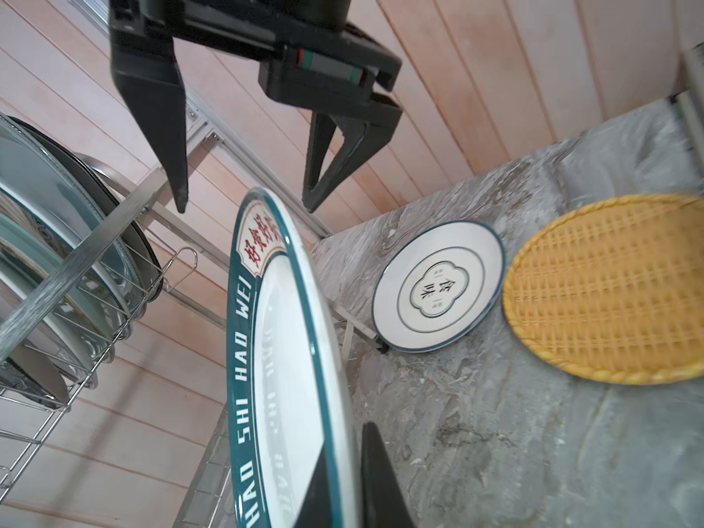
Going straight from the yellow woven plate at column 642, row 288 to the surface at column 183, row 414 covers 724 millimeters.
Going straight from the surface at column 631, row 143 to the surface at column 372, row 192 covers 468 millimeters.
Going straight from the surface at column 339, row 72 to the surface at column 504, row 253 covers 298 millimeters.
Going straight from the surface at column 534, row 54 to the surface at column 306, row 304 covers 523 millimeters.
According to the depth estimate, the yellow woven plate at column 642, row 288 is 244 millimeters from the camera.
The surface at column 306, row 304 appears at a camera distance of 86 millimeters.
